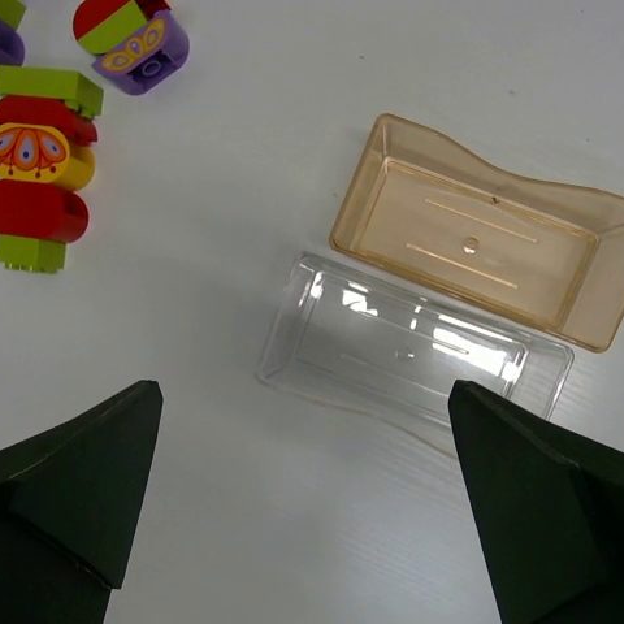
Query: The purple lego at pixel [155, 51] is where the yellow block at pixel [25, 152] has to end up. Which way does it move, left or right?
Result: Right.
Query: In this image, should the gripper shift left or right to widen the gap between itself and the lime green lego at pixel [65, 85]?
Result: Right.
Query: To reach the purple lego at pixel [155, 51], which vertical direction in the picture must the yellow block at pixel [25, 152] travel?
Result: Up.
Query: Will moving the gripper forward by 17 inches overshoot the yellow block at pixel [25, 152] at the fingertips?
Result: Yep.
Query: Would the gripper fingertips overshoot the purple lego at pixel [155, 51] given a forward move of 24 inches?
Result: Yep.
